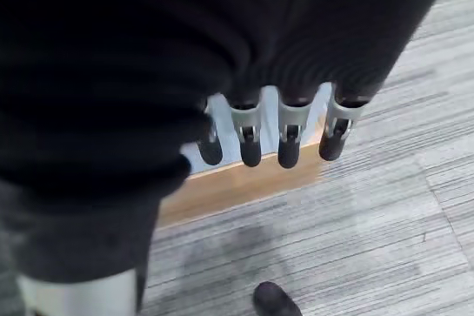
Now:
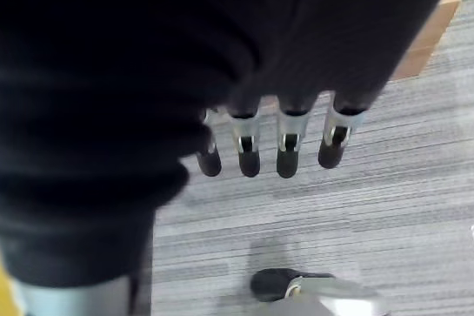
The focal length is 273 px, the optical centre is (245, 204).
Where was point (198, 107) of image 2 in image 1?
on the gripper
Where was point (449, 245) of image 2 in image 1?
out of view
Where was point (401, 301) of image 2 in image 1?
out of view
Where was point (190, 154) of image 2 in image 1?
on the gripper
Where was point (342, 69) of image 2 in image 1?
on the gripper
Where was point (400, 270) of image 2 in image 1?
out of view
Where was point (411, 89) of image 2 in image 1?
[309, 199]
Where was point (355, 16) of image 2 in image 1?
on the gripper
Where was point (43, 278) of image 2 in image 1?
on the gripper
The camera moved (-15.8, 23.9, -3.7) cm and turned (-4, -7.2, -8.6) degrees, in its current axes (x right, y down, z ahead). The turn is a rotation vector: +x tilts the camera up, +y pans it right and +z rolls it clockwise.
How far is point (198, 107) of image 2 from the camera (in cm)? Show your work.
Same point in image 1: it moves with the camera, so can't triangulate
Depth ≈ 6.1 cm
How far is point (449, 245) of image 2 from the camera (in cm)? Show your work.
Same point in image 1: out of view, so can't triangulate
Depth ≈ 54.1 cm
